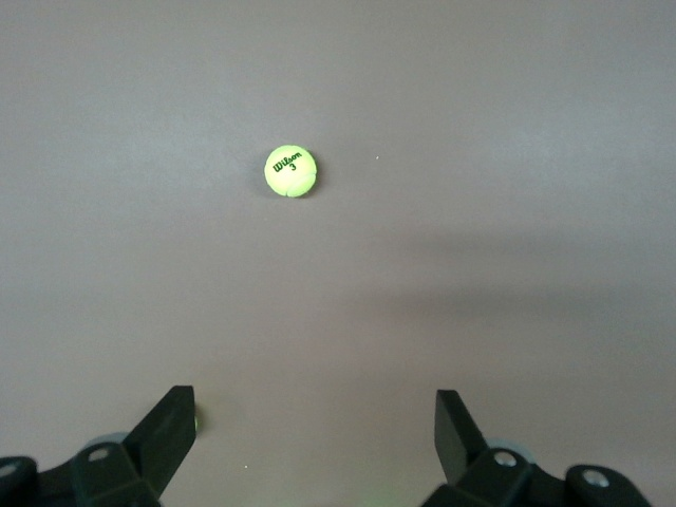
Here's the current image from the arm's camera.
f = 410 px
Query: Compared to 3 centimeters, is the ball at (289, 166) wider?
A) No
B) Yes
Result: B) Yes
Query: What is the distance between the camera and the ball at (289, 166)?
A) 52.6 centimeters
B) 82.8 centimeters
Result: A) 52.6 centimeters
